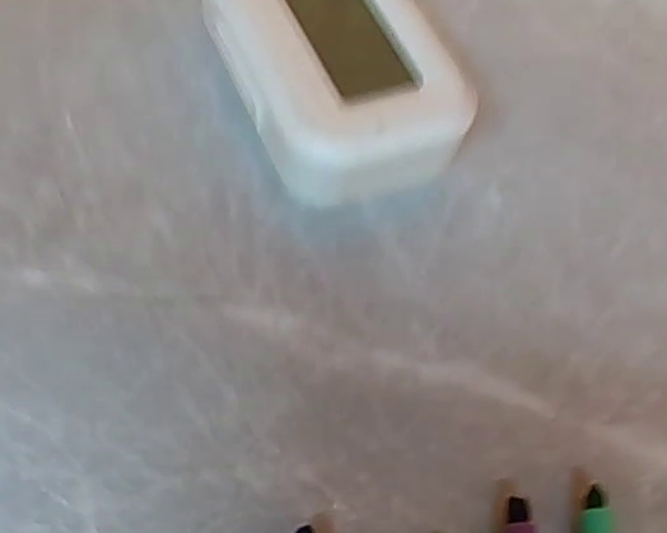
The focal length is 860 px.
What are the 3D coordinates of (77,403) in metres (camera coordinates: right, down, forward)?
(-0.063, 0.033, 0.202)

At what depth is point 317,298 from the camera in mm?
221

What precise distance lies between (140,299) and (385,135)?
7.5 cm

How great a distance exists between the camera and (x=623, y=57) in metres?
0.275

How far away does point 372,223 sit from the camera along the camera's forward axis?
233 millimetres

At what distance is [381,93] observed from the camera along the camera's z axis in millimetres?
222

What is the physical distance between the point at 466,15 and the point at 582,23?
0.042 meters

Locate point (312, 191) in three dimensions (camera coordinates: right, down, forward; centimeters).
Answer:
(-0.5, -2.0, 22.6)

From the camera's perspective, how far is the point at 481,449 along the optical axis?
0.684 ft

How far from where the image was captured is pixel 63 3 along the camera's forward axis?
0.258 m

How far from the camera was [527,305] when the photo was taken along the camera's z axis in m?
0.228

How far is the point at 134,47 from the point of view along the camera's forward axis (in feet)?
0.826

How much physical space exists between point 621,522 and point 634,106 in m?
0.135

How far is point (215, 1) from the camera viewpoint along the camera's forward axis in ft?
0.768

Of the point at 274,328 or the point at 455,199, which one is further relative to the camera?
the point at 455,199

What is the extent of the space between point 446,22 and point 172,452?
0.532ft

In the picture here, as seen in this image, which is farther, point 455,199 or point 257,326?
point 455,199

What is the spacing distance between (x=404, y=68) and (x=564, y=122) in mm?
62

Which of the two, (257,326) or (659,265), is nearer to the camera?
(257,326)

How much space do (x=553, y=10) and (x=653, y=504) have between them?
167 mm

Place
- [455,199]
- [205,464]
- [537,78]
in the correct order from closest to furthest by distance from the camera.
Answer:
[205,464]
[455,199]
[537,78]

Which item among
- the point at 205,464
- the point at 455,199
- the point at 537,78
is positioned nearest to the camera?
the point at 205,464

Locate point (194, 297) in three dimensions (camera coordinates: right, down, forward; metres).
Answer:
(-0.035, 0.008, 0.218)
